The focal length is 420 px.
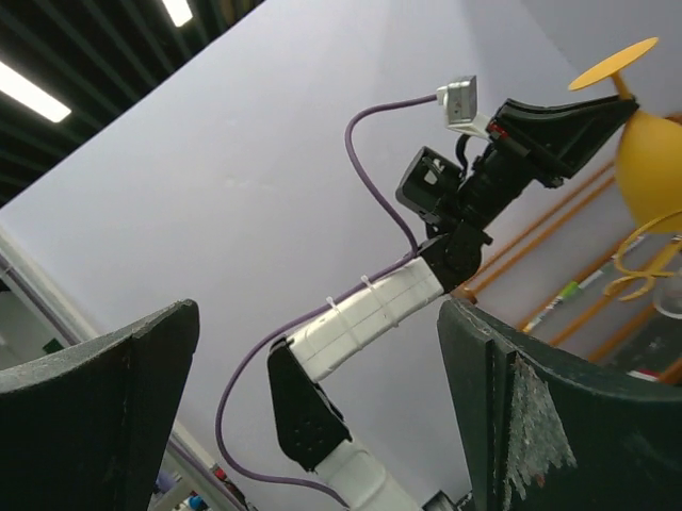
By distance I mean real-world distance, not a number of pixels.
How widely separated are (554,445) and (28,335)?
11.842ft

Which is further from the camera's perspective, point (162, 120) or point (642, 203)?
point (162, 120)

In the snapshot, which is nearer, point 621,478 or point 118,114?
point 621,478

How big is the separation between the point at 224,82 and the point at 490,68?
20.13 inches

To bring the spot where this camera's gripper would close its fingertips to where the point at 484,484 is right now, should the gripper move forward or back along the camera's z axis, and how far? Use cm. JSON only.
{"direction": "back", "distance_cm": 4.1}

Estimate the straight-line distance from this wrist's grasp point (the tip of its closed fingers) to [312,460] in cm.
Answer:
34.2

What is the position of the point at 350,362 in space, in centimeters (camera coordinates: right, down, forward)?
(1.5, 19.4, 78.9)

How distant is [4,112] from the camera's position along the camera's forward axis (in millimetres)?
2063

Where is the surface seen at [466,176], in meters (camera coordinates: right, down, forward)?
(0.145, -0.097, 0.489)

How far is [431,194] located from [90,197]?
63.2cm

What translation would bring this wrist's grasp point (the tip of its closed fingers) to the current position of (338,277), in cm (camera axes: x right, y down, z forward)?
(0.1, 1.7, 64.0)

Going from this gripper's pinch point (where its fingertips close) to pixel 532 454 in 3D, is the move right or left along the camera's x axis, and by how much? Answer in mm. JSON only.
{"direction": "right", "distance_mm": 46}

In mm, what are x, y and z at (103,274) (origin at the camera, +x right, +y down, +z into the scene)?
(-436, 27, 763)

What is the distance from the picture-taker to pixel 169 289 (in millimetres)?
771

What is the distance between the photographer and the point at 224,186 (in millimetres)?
779

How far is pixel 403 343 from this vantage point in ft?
2.60

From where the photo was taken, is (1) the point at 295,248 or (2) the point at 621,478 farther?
(1) the point at 295,248

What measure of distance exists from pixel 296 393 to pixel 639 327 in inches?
27.76

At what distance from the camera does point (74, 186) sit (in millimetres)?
761

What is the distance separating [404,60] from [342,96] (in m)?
0.14

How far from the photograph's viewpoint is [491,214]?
481 mm

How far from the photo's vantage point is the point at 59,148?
2.56 m

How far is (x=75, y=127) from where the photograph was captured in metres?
2.52

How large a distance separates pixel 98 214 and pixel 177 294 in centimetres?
20.5

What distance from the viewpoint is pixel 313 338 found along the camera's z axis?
1.490 feet

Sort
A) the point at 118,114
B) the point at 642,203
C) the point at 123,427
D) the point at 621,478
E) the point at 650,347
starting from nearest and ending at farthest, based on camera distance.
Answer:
the point at 621,478 < the point at 123,427 < the point at 642,203 < the point at 650,347 < the point at 118,114

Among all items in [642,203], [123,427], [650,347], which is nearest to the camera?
[123,427]
